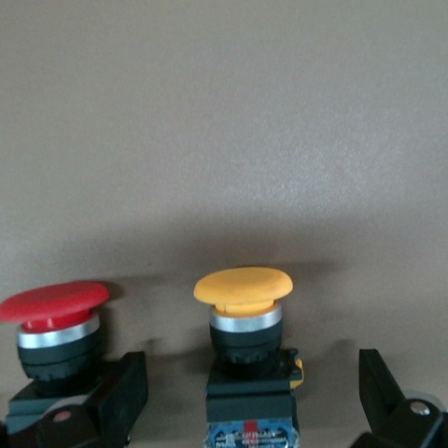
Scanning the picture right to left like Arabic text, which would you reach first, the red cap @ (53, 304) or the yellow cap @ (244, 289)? the yellow cap
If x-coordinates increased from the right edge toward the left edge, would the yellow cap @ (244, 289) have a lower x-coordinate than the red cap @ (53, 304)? yes
